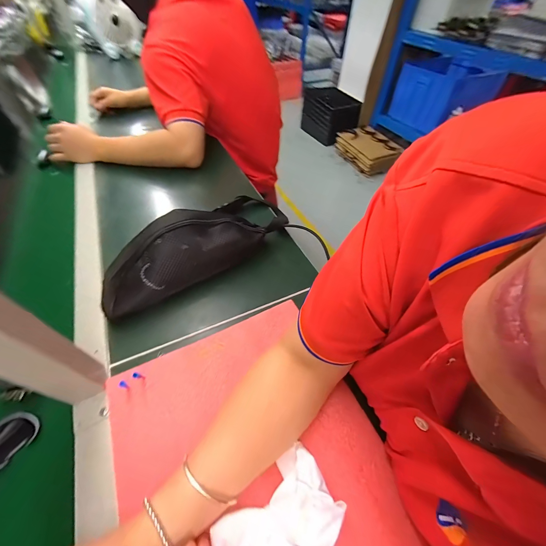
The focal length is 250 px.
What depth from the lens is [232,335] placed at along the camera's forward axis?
36.2 centimetres

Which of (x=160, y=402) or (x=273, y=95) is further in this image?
(x=273, y=95)

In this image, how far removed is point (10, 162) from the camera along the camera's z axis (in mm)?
968

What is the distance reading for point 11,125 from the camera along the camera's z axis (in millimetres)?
1076

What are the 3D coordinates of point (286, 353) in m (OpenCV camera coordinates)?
(0.014, 0.089, 0.281)

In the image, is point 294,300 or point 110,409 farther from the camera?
point 294,300

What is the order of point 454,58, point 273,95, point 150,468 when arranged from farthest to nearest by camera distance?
point 454,58, point 273,95, point 150,468

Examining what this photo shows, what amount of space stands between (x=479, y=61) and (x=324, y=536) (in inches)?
91.59

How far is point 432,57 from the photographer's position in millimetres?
1756

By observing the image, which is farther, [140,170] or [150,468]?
[140,170]

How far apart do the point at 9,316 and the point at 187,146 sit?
0.52m

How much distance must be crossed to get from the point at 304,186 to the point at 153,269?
6.158 ft

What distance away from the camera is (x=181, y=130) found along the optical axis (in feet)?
1.95

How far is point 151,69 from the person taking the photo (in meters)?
0.58

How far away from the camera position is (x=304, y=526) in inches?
9.24

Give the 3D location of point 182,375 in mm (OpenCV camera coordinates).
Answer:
(-117, 134, 331)

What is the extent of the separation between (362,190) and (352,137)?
486mm

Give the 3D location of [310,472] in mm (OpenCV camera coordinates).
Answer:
(39, 207, 264)

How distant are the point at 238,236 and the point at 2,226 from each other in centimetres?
116.4

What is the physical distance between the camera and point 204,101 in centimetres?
66.0

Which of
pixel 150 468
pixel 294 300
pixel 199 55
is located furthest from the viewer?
pixel 199 55

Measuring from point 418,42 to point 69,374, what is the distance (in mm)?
2494

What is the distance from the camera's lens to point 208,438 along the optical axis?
0.24 metres
